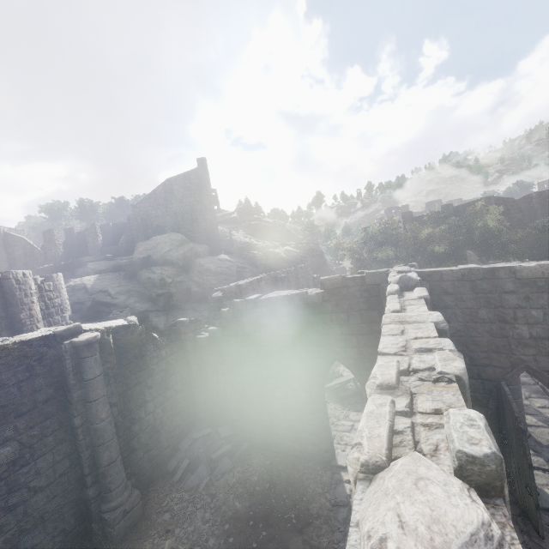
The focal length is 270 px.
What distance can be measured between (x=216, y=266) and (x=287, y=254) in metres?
11.3

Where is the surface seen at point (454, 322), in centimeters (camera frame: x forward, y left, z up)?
(800, -523, -139)

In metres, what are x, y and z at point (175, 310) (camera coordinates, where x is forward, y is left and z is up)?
(27.80, 10.03, -3.60)

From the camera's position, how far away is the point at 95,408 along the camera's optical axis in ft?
27.0

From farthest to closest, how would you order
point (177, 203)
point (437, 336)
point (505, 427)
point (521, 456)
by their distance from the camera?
1. point (177, 203)
2. point (505, 427)
3. point (521, 456)
4. point (437, 336)

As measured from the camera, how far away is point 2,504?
656 cm

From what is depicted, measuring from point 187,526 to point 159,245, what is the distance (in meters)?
27.5

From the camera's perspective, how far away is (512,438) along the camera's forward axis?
729 cm

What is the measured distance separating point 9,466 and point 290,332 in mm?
8392

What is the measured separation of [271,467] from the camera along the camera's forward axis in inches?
386

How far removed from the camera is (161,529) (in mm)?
8352

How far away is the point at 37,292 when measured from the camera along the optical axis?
14008 mm

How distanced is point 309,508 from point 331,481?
1.34m

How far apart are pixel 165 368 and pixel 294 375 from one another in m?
5.36

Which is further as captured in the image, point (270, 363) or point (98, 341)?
point (270, 363)

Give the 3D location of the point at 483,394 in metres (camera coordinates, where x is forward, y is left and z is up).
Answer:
(7.93, -6.03, -3.46)

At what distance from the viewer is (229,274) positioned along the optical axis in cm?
3073

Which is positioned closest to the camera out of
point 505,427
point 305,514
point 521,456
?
point 521,456

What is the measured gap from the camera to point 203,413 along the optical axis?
488 inches

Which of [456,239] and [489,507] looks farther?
[456,239]

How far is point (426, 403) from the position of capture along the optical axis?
1.90 metres

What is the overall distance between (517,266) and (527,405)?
8.93 meters

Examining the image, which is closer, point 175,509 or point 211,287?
point 175,509
